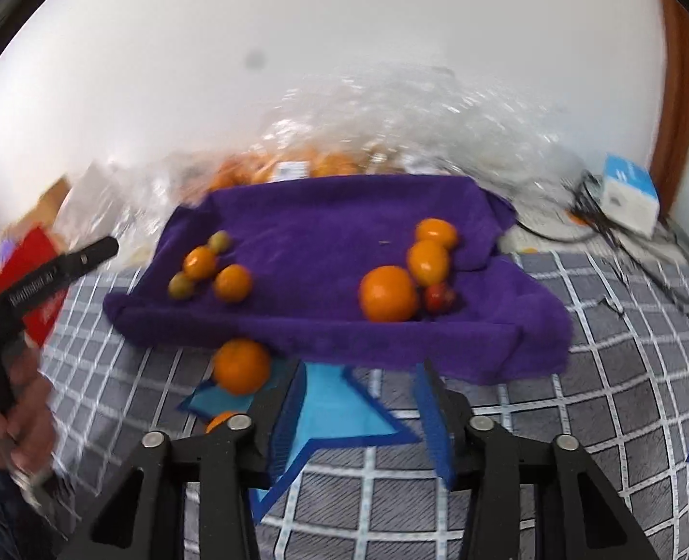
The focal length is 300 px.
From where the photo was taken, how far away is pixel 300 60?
36.4 centimetres

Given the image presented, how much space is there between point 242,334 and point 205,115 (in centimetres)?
46.6

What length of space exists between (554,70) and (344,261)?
1.408 ft

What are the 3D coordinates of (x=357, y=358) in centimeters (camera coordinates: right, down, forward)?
(0.8, 5.1, 19.1)

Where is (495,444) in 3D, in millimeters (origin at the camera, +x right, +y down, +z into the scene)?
(39, 43, 62)

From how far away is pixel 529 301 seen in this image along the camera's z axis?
0.536ft

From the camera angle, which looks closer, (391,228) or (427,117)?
(391,228)

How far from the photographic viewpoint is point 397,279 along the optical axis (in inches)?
7.64

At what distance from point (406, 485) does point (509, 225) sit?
26.8 centimetres

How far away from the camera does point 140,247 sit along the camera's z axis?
0.356 metres

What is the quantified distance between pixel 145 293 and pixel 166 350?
2.45 inches

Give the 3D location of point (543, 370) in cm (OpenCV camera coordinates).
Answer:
(13.4, 6.1, 16.3)

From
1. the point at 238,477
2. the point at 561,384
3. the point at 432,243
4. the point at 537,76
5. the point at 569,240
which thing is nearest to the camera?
the point at 238,477

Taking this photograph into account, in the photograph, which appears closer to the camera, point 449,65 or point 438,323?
point 438,323

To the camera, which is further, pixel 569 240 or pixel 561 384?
pixel 569 240

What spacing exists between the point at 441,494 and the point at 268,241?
0.278m

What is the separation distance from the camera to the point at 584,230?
0.262m

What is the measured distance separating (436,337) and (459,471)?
0.369 feet

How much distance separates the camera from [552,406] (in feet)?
0.478

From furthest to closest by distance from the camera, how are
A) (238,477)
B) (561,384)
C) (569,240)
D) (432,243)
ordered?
1. (569,240)
2. (432,243)
3. (561,384)
4. (238,477)

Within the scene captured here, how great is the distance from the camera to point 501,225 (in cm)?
28.2

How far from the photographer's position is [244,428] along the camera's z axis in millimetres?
71

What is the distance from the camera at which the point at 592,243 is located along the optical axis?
24.3cm
